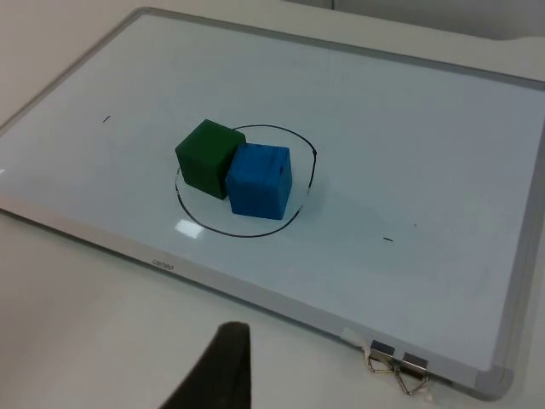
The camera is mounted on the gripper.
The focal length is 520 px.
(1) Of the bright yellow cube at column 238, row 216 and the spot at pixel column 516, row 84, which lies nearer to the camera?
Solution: Not visible
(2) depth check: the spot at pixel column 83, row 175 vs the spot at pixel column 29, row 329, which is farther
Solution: spot at pixel column 83, row 175
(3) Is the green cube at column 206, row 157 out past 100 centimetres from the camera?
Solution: No
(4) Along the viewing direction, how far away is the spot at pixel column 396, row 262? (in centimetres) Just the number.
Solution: 45.2
